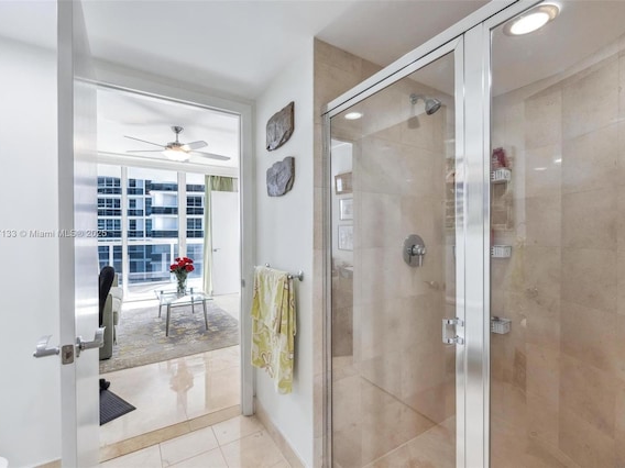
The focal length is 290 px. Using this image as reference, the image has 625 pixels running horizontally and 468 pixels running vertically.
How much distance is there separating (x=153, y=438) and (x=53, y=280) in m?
1.15

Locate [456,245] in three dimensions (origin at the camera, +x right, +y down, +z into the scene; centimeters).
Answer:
(51, 4, 103)

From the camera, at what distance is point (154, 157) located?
15.8ft

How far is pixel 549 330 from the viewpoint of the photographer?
4.08ft

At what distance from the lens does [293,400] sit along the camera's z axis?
67.7 inches

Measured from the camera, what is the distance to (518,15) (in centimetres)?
86

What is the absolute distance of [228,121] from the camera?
3.24 metres

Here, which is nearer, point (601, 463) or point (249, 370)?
point (601, 463)

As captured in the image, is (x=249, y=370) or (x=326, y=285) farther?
(x=249, y=370)

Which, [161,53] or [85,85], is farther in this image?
[161,53]

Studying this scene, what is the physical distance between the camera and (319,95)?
1.56 meters

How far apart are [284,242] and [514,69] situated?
1339 millimetres

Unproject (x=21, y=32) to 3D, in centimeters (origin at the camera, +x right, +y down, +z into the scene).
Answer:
(-145, -101, 150)

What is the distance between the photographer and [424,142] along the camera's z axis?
133cm

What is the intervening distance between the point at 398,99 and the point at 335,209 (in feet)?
2.01

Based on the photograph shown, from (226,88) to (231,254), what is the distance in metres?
4.18

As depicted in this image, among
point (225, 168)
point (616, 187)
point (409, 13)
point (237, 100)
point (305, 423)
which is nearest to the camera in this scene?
point (616, 187)

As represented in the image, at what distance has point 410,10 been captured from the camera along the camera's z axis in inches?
52.5

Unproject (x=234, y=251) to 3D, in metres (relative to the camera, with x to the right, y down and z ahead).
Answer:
(-1.55, 0.34, 5.94)

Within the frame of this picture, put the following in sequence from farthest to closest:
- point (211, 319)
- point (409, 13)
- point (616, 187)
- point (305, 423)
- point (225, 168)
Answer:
point (225, 168) → point (211, 319) → point (305, 423) → point (409, 13) → point (616, 187)

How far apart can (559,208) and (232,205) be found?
5.34 meters

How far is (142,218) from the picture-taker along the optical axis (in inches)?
211

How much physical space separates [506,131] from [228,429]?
7.56ft
